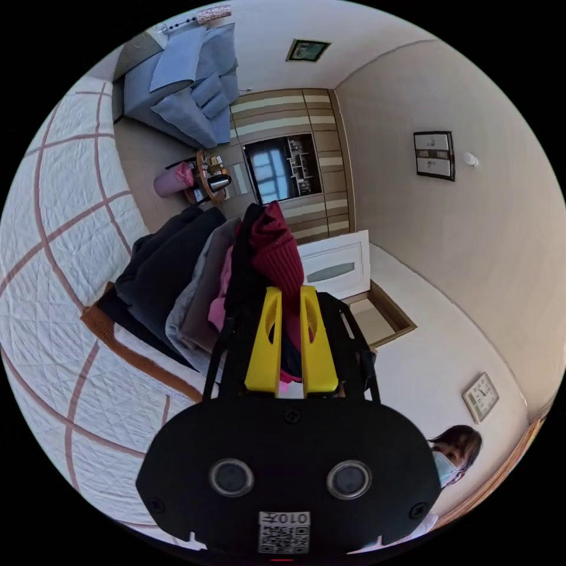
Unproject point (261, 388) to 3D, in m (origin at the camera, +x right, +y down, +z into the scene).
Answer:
(-0.010, 0.041, 0.062)

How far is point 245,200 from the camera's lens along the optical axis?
308.5 cm

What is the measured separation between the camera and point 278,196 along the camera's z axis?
10.728ft

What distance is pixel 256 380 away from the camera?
6.4 cm

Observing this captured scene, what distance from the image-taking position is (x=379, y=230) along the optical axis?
2.794 meters

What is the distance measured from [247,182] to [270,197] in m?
0.581

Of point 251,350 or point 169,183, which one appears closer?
point 251,350

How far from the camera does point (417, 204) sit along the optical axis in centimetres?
167.4

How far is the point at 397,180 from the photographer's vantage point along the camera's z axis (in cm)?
184.4

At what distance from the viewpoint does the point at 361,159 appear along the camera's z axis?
93.58 inches

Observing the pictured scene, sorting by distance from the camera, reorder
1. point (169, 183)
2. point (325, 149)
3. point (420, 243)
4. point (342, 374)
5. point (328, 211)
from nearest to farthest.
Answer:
point (342, 374), point (169, 183), point (420, 243), point (325, 149), point (328, 211)

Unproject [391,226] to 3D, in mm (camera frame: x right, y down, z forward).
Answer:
(1841, -1108, 2434)

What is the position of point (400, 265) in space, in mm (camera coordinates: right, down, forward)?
(1974, -420, 2436)

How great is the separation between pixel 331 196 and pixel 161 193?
3.272 metres

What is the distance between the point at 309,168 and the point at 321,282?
9.010 feet

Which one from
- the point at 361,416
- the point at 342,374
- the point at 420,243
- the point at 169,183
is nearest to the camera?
the point at 361,416

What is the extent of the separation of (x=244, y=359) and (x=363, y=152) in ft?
11.992

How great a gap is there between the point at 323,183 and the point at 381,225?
1514mm

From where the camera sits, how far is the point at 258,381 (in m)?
0.063

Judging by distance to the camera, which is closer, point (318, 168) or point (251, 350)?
point (251, 350)

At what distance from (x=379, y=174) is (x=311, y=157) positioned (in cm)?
153.4

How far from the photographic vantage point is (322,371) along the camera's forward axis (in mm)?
67
